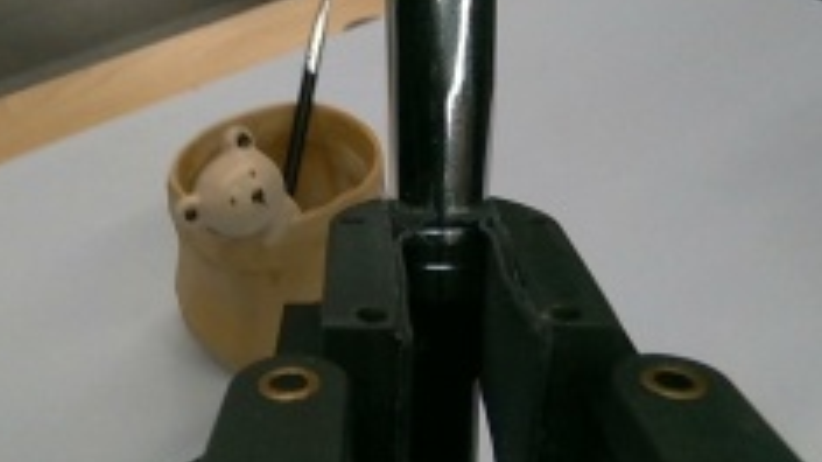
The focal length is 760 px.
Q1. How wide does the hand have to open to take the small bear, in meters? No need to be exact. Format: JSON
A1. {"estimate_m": 0.03}

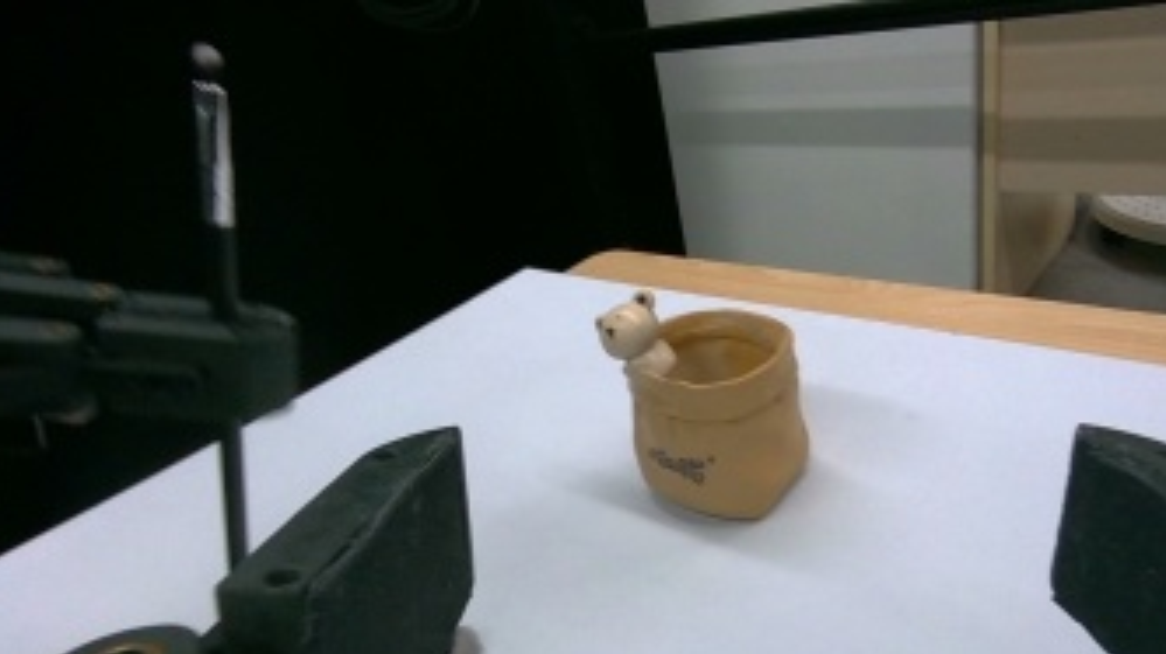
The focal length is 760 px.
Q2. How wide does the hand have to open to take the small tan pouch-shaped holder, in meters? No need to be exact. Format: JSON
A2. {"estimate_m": 0.07}

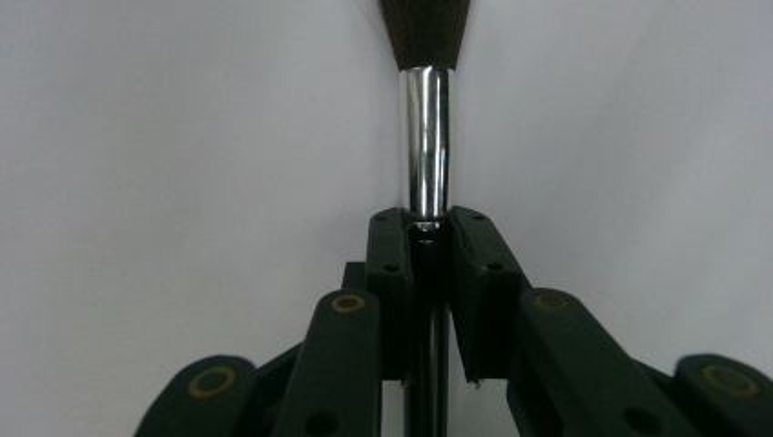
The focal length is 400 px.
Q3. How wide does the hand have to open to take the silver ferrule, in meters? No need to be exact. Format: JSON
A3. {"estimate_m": 0.01}

